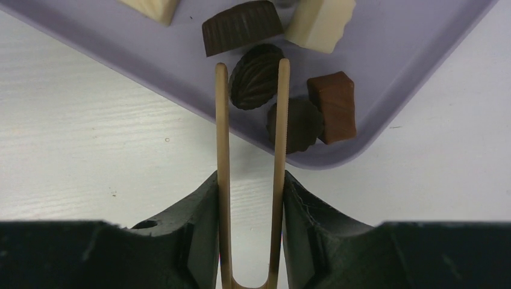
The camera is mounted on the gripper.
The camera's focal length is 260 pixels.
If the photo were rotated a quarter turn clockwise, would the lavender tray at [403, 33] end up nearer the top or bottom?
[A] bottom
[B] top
A
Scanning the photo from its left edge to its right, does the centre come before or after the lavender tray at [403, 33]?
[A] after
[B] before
B
